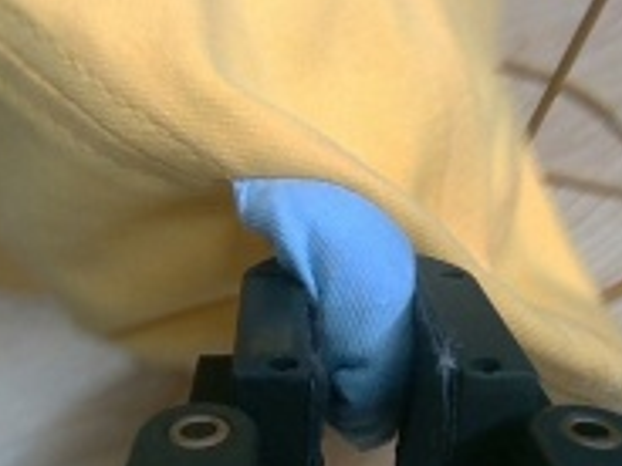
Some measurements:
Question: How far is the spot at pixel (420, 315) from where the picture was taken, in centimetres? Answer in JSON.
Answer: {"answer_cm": 9.2}

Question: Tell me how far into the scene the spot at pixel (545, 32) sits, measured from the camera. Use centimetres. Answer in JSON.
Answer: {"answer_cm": 43.7}

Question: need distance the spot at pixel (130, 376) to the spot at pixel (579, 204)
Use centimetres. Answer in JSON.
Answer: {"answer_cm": 22.3}

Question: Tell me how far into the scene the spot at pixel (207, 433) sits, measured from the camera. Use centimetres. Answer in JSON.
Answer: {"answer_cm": 7.2}

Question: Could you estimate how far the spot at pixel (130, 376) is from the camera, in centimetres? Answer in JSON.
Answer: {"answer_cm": 25.8}

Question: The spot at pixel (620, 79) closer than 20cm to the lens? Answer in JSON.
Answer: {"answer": false}

